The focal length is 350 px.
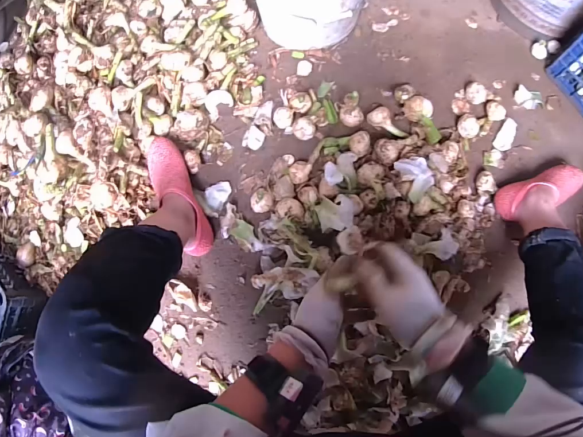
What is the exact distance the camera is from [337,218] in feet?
1.989

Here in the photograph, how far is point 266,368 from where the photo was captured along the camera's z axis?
1.178 ft

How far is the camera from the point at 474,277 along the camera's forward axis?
2.043ft

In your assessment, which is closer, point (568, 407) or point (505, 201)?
point (568, 407)

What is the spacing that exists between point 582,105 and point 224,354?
102.7cm

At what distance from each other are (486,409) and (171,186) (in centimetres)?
58.9

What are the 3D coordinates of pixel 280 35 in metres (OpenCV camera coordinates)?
(-0.044, -0.416, 0.741)

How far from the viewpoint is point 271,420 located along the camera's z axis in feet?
1.012

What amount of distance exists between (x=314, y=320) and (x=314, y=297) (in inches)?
1.00

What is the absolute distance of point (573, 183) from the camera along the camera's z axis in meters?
0.565

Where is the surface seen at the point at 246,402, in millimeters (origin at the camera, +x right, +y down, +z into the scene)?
(-57, 194, 341)

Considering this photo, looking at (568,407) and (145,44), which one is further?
(145,44)

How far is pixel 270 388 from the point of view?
339 millimetres

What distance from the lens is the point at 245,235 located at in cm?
67.3

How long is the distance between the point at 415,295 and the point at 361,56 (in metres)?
0.568

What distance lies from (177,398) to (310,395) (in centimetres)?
13.8

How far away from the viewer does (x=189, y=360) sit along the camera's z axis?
64.7 cm

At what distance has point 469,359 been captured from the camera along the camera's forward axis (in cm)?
31.7

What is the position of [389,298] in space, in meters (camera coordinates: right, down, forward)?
(0.106, 0.090, 0.374)

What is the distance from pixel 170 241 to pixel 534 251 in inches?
23.17
